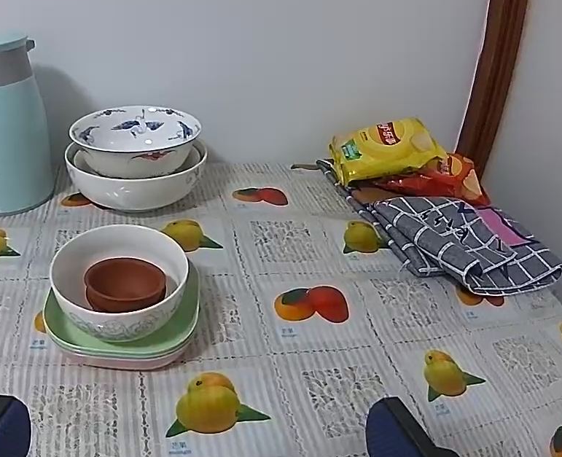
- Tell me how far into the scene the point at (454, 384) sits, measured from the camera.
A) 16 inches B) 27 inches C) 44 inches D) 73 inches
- A
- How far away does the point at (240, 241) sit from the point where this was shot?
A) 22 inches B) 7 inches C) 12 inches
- A
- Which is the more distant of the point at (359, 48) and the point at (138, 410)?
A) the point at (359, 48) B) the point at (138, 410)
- A
